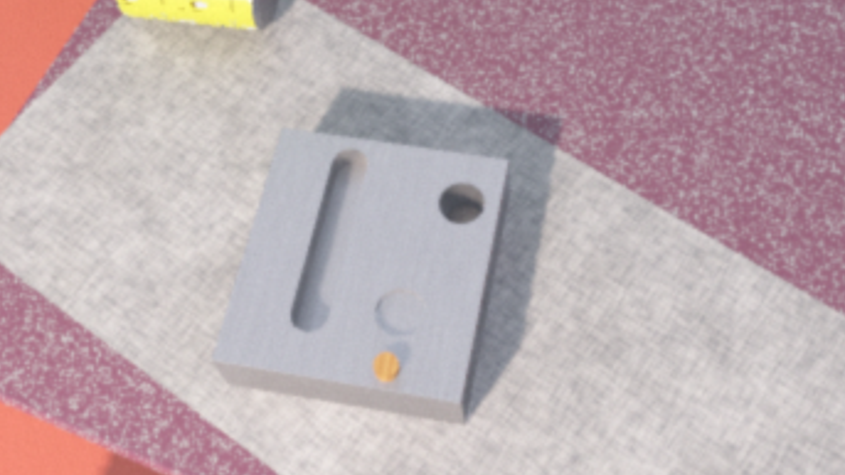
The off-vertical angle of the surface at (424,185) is 90°.
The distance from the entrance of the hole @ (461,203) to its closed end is 4 cm.
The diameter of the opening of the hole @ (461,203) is 3 cm.
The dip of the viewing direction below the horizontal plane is 64°.
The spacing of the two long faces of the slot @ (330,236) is 3 cm.
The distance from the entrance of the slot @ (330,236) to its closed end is 2 cm.
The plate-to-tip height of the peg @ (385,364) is 1 cm.
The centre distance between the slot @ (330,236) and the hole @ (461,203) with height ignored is 10 cm.
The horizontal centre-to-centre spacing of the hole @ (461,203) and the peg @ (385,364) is 13 cm.
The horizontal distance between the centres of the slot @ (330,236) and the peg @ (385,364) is 11 cm.
